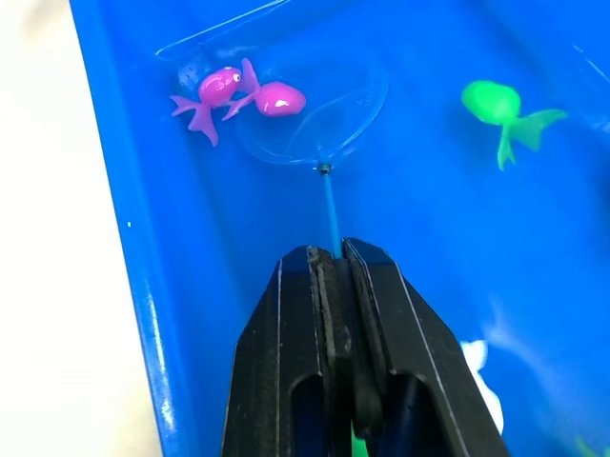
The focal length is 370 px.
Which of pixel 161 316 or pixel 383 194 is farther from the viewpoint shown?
pixel 383 194

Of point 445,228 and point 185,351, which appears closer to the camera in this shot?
point 185,351

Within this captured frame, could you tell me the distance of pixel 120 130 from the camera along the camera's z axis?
126mm

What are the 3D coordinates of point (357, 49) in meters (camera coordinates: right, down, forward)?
(0.026, -0.087, 0.184)

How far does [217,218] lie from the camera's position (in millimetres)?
152

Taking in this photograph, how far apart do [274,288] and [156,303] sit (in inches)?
1.74

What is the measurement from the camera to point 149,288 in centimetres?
9.9

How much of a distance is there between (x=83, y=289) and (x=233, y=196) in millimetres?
97

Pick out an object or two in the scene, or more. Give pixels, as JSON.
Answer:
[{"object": "net", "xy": [315, 119]}]

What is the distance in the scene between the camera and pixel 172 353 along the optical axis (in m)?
0.09

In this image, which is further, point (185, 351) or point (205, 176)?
point (205, 176)

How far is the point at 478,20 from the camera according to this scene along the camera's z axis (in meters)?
0.18

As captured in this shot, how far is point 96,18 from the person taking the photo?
0.14 meters

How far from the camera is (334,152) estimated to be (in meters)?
0.16

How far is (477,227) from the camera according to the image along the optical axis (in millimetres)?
147

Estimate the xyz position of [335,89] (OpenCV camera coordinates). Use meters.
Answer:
(0.014, -0.063, 0.174)

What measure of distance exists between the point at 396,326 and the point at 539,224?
0.372ft

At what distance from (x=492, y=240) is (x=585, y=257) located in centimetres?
3.3
